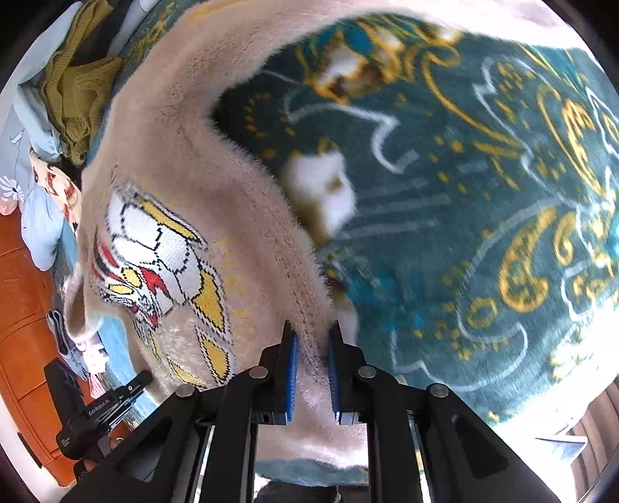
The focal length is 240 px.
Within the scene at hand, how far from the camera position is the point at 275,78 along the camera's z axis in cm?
8.2

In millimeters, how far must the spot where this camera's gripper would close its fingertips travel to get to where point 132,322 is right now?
144

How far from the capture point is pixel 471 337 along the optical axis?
8.1 cm

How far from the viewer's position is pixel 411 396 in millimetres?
62

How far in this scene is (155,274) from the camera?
0.119m

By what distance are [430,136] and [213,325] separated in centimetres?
13.3

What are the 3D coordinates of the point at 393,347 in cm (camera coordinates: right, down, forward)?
(3.8, 3.7, 9.6)

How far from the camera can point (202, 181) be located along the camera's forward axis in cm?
9.8

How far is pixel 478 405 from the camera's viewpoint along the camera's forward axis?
90 mm

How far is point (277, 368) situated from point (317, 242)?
51mm

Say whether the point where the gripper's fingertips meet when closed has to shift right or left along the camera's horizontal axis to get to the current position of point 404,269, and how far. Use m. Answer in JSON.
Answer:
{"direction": "right", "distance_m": 0.035}

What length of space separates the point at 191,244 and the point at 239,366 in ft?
0.229

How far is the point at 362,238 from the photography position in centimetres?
8.8

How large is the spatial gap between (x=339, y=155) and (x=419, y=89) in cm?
4.2

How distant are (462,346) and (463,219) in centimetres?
5.5

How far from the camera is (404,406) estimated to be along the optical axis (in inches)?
2.17

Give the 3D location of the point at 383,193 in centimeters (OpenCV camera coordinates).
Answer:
(2.7, -2.5, 8.0)

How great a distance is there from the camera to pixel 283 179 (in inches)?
3.69

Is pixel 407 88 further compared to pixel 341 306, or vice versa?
pixel 341 306

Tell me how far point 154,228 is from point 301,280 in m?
0.084

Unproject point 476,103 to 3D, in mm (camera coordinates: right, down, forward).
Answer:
(60, -57, 54)

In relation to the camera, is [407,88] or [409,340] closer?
[407,88]

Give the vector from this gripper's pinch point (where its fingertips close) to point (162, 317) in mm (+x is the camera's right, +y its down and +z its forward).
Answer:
(-95, -1, 1)

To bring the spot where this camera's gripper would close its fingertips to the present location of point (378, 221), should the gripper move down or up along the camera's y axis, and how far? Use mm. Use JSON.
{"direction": "up", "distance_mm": 52}

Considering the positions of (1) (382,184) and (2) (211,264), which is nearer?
(1) (382,184)
